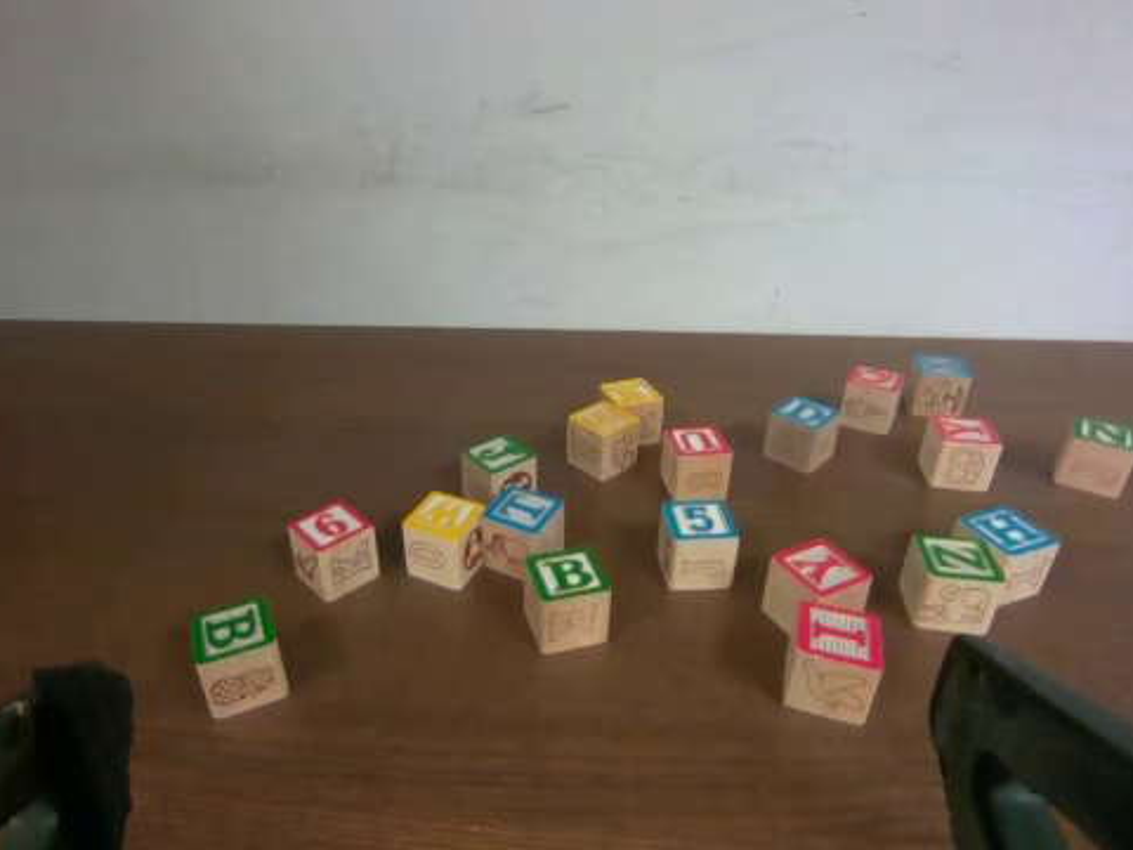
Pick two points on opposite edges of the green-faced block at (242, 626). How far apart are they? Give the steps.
Physical size ≈ 2.9 cm
Edges: (195, 640), (270, 619)
Size in the image = sqrt((270 - 195)^2 + (640 - 619)^2) = 78 px
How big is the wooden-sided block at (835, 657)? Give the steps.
Physical size ≈ 4.1 cm
Edges: (822, 717), (846, 611)
Size in the image = sqrt((846 - 822)^2 + (717 - 611)^2) = 109 px
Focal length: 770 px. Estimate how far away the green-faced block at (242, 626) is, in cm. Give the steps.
Depth = focal length * physical size / size in the image = 770 * 2.9 / 78 = 28.6 cm
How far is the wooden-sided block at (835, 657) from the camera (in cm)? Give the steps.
Depth = focal length * physical size / size in the image = 770 * 4.1 / 109 = 29.0 cm
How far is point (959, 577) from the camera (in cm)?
31.7
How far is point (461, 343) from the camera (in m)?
0.608
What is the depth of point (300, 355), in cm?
59.1
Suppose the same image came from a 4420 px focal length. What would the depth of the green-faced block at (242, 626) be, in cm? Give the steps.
Depth = focal length * physical size / size in the image = 4420 * 2.9 / 78 = 164.3 cm
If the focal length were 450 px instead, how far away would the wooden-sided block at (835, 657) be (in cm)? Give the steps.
Depth = focal length * physical size / size in the image = 450 * 4.1 / 109 = 16.9 cm
